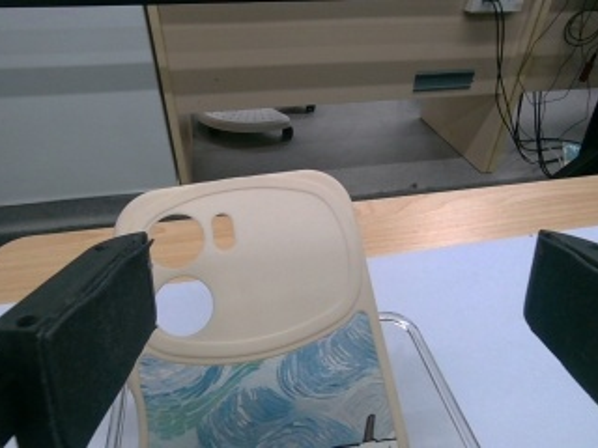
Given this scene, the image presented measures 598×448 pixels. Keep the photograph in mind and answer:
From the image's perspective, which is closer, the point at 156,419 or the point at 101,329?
the point at 101,329

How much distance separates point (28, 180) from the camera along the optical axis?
1227 millimetres

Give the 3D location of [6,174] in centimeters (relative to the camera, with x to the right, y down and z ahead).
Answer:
(-87.9, -14.9, 120.1)

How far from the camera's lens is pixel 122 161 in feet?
4.124

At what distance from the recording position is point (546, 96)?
148.1cm

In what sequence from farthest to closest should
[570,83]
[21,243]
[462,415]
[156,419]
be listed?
[570,83], [21,243], [462,415], [156,419]

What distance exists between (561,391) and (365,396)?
140 mm

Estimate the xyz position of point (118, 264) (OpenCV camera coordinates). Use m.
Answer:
(-0.035, 0.008, 0.078)

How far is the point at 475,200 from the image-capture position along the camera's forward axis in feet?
1.239

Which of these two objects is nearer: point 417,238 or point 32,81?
point 417,238

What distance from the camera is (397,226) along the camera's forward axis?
1.130 feet

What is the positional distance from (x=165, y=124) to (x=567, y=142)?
153.2 cm

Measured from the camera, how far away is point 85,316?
0.217ft

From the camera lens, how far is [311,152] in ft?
5.742

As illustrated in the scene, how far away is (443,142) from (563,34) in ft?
1.995

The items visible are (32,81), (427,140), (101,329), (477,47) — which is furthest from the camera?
(427,140)

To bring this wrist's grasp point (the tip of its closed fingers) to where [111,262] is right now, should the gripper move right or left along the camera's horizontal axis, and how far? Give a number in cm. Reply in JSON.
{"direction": "left", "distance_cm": 4.5}

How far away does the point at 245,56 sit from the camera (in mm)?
1191

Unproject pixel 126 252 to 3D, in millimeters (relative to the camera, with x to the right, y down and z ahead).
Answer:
(-36, 6, 83)

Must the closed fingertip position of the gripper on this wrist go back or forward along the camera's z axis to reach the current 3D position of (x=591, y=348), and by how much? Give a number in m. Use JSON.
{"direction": "back", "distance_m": 0.042}

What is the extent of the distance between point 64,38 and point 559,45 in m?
1.524

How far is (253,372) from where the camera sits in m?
0.125

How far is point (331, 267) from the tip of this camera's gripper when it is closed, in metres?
0.025

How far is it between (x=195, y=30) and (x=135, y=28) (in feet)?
0.514

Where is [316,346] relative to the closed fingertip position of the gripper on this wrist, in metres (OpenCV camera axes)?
(-0.003, 0.032, 0.016)

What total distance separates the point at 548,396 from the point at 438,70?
131.9cm

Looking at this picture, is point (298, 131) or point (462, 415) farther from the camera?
point (298, 131)
